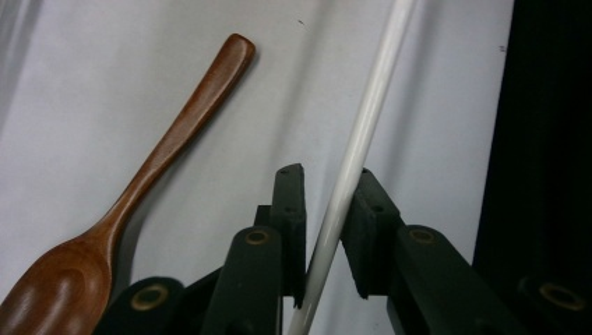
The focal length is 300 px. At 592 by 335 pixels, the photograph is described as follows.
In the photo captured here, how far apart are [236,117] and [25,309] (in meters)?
0.12

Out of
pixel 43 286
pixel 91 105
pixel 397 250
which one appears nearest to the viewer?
pixel 397 250

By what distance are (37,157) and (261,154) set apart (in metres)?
0.12

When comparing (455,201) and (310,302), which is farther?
(455,201)

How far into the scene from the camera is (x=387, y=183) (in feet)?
0.45

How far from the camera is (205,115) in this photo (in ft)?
0.47

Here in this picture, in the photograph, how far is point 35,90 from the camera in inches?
6.23

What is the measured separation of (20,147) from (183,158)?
88mm

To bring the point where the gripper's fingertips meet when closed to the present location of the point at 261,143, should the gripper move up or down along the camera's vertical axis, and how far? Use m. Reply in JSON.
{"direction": "up", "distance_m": 0.019}

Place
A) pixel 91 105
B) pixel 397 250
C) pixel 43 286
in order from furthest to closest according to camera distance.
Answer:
pixel 91 105 > pixel 43 286 > pixel 397 250

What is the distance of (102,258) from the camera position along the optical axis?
133 millimetres

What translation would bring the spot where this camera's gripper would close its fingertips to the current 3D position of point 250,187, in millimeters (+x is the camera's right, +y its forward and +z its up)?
(-31, 29, -2)

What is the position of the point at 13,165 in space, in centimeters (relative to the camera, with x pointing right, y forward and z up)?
(-14.4, 15.3, 0.1)

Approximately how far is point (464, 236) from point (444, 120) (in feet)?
0.17

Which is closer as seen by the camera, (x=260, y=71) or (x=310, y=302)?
(x=310, y=302)

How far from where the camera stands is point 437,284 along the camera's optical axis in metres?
0.06

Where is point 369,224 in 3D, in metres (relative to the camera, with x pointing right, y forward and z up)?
(0.018, 0.075, -0.014)

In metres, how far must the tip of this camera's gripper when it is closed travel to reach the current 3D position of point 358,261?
0.04

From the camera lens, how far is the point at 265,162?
0.14 metres

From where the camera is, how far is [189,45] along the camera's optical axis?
15.5cm

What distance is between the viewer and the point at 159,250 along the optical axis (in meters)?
0.14

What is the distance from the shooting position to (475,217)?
0.13 m

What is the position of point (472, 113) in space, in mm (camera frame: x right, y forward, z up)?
(82, 139, 25)

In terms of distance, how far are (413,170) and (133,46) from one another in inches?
6.07

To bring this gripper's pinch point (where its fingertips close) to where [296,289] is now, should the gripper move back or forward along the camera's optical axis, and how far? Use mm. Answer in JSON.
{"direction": "back", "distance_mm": 34}

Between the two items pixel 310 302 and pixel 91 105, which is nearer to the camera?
pixel 310 302
